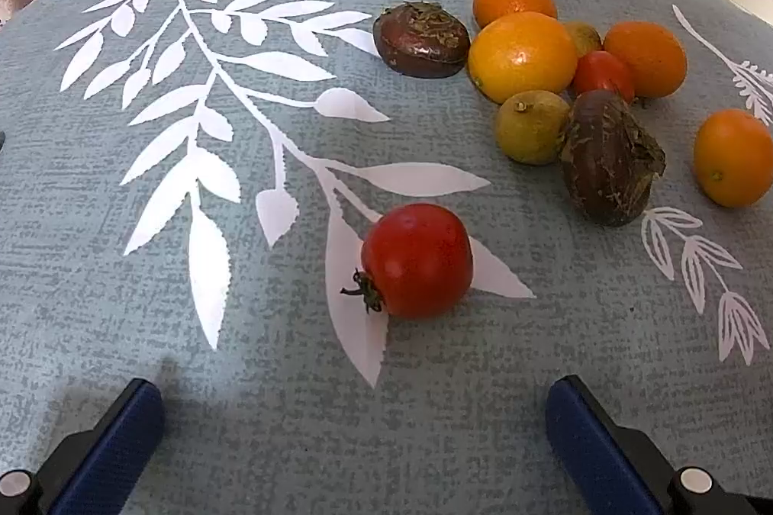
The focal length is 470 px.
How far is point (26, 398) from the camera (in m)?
0.108
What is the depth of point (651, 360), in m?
0.111
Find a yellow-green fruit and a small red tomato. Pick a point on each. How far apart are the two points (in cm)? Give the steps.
Yellow-green fruit: pixel (531, 118), depth ≈ 14.1 cm
Small red tomato: pixel (417, 259), depth ≈ 11.0 cm
Gap in the image plane ≈ 6.3 cm
Depth gap = 14.1 − 11.0 = 3.1 cm
Distance = √(gap in the image plane² + depth gap²) = √(6.3² + 3.1²) = 7.0 cm
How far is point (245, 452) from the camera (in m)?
0.104
